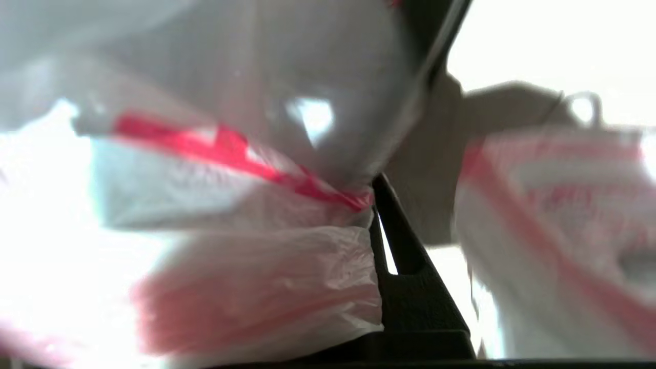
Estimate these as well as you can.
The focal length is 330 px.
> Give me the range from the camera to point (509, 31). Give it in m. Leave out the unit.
0.290
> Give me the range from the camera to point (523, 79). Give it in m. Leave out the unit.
0.298
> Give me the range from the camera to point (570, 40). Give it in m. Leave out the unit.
0.278
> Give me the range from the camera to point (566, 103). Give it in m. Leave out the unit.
0.293
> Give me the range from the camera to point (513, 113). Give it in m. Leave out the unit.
0.309
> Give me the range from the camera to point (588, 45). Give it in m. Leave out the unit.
0.275
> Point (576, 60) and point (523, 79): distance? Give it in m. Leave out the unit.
0.041
